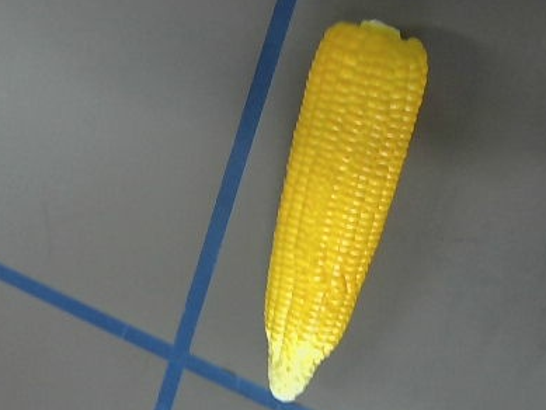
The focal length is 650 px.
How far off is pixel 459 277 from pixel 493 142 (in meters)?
0.066

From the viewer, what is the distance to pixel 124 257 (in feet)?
1.199

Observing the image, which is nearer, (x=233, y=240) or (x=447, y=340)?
(x=447, y=340)

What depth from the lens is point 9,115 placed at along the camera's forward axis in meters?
0.375

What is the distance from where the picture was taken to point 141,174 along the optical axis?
354 mm

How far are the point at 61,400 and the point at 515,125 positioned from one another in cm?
29.8

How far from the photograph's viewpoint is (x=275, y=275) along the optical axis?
30.4cm

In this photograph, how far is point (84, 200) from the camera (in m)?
0.368

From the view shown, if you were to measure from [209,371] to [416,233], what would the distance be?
5.39 inches

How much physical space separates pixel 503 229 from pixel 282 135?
0.116m

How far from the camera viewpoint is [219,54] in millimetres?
331

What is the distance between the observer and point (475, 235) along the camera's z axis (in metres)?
0.304

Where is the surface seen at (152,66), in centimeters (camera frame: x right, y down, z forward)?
(-6.3, -7.3, 34.3)

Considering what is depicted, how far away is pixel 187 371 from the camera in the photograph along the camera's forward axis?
1.190 feet

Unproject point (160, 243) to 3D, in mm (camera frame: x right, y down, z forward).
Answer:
(-61, 21, 357)

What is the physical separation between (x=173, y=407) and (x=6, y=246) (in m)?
0.136

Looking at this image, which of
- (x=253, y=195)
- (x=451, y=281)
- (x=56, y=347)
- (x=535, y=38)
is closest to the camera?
(x=535, y=38)

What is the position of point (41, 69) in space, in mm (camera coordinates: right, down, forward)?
(-128, -75, 364)

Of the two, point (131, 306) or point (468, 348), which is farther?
point (131, 306)

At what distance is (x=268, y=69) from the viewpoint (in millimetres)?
324

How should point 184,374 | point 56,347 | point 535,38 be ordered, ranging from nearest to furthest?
point 535,38 < point 184,374 < point 56,347

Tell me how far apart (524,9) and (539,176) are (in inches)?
2.96

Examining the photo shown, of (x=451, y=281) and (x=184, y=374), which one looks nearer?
(x=451, y=281)
